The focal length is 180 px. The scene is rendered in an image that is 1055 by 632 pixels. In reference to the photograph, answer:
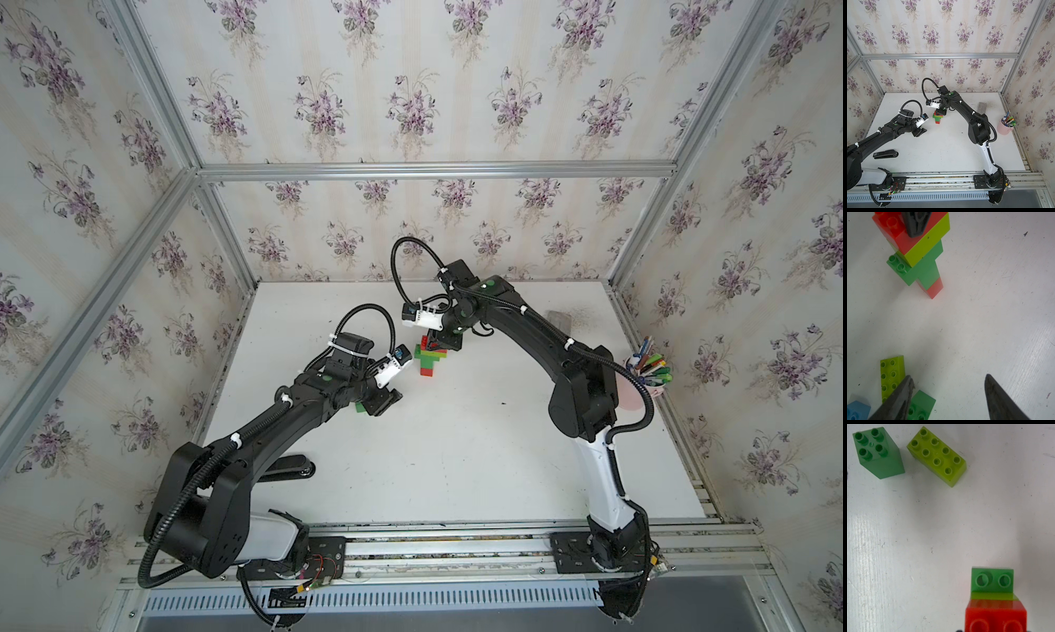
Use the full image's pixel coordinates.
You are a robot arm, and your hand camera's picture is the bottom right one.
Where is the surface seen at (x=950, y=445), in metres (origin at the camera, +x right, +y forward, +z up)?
(0.002, 0.243, 0.099)

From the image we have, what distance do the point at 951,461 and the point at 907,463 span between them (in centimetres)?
6.1

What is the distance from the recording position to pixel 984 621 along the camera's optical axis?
8.3cm

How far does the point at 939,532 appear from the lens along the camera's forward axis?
9.09 inches

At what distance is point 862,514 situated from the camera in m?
0.246

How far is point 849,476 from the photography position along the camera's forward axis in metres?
0.254

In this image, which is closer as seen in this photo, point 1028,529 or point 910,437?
point 1028,529

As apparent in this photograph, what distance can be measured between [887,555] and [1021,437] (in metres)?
0.224

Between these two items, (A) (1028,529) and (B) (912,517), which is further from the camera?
(B) (912,517)

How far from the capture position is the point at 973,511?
0.750 ft

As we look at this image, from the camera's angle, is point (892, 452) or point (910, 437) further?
point (910, 437)

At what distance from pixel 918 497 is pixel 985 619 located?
183 mm

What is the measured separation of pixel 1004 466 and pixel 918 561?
15.8 cm

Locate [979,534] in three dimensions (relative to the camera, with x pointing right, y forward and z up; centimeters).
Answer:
(3.7, 22.4, -0.8)

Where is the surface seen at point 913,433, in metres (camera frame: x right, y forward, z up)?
(-0.044, 0.251, 0.111)

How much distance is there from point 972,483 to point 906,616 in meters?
0.173

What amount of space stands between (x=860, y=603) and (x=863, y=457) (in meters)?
0.153

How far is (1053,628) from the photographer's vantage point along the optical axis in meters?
0.196

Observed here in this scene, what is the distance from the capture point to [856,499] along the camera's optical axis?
249 millimetres

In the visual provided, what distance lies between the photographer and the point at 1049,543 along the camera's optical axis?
8.28 inches

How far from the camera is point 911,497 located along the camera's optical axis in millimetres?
241
